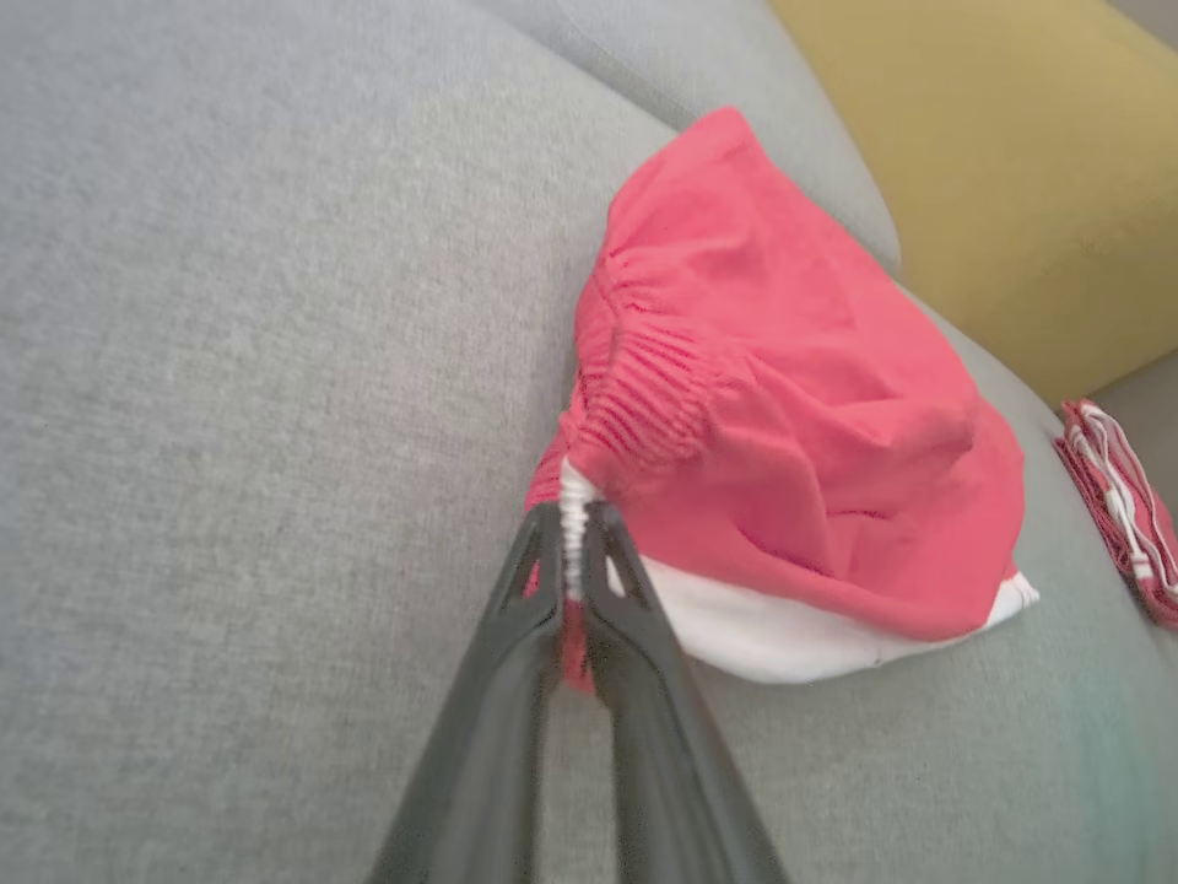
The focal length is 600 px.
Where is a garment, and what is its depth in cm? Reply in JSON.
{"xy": [806, 554], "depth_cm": 16.1}
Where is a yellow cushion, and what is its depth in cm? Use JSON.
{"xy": [1085, 179], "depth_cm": 65.2}
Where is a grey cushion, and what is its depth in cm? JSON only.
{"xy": [195, 231], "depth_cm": 14.5}
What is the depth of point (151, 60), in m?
0.16
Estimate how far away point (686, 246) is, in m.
0.18
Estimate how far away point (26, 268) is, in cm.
12.0
